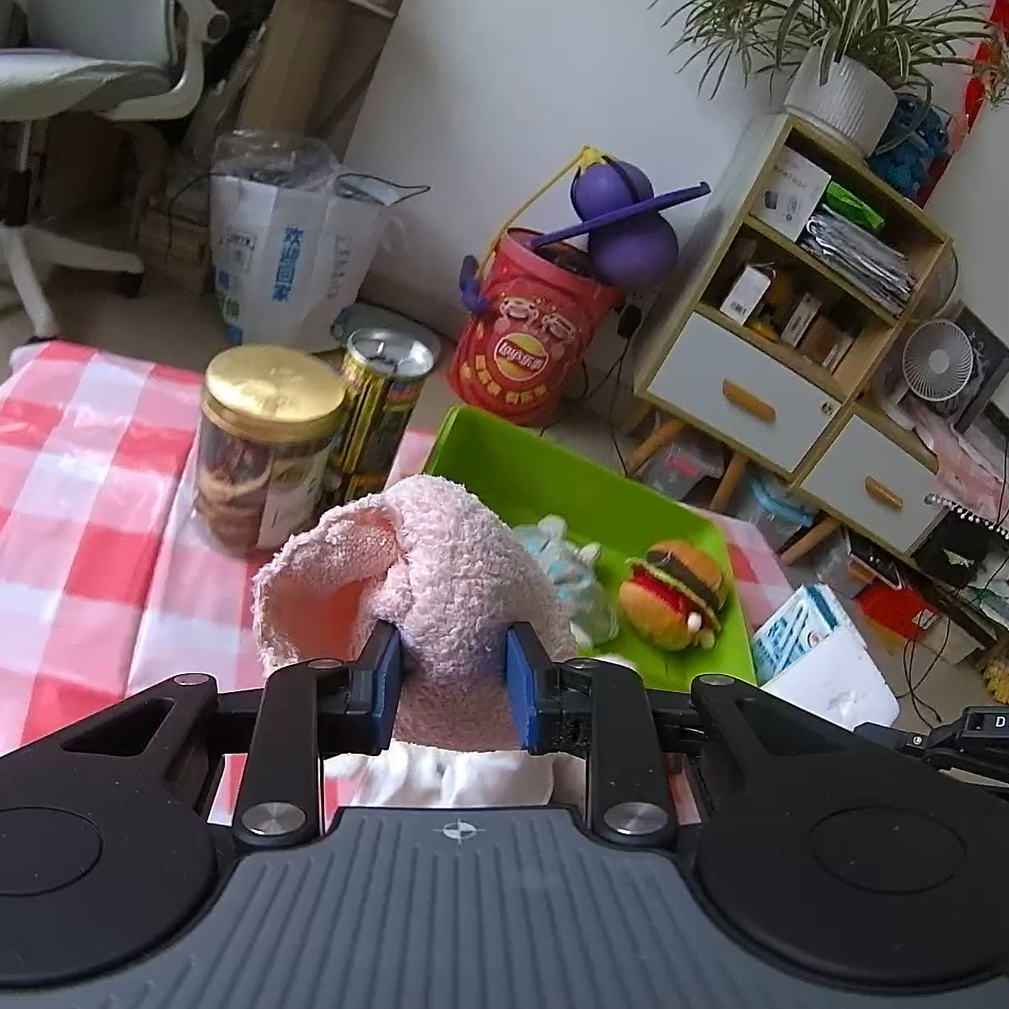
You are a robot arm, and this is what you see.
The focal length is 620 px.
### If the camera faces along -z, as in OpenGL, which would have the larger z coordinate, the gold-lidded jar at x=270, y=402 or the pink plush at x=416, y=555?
the pink plush

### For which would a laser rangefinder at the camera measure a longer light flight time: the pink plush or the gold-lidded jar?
the gold-lidded jar

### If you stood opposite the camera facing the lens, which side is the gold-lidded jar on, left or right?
right

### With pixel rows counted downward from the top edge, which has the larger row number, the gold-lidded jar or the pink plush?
the pink plush

